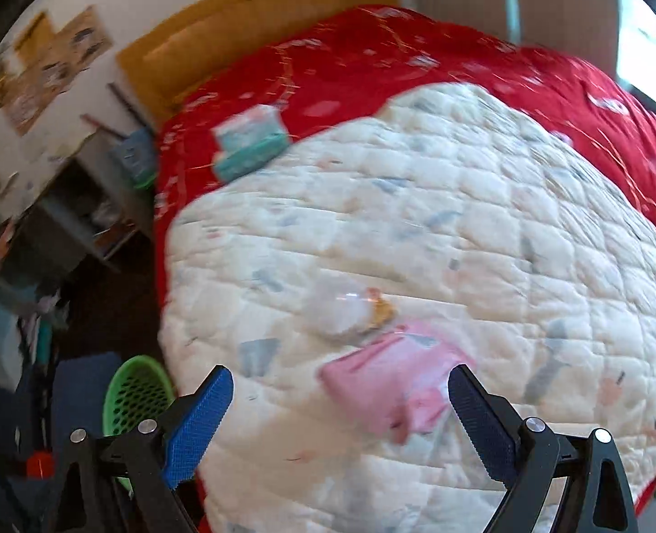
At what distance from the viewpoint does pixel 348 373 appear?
163 mm

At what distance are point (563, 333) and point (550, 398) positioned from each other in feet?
0.211

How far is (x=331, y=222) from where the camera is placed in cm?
35.9

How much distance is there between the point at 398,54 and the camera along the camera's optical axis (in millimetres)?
856

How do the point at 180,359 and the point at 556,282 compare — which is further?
the point at 180,359

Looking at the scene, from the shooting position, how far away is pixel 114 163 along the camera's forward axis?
1204 mm

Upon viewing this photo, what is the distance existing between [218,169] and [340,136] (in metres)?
0.240

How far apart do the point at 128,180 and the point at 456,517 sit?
6.255 ft

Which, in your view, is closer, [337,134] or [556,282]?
[556,282]

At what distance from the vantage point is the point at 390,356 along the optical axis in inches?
6.70

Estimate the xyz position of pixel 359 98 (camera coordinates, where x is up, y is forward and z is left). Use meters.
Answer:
(0.415, 0.595, -0.072)

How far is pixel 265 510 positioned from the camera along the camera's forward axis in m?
0.171

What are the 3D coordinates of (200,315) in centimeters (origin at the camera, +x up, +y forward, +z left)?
(-5.6, 30.9, 15.4)

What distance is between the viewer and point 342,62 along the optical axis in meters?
0.895

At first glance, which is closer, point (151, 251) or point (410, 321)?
point (410, 321)

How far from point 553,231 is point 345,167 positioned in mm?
313

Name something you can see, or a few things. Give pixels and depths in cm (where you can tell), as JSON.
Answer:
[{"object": "clear plastic cup", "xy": [339, 309]}, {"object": "quilted white blanket", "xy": [429, 218], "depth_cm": 31.7}, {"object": "pink packet", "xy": [384, 381], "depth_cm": 15.4}]

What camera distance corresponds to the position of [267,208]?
1.316 feet
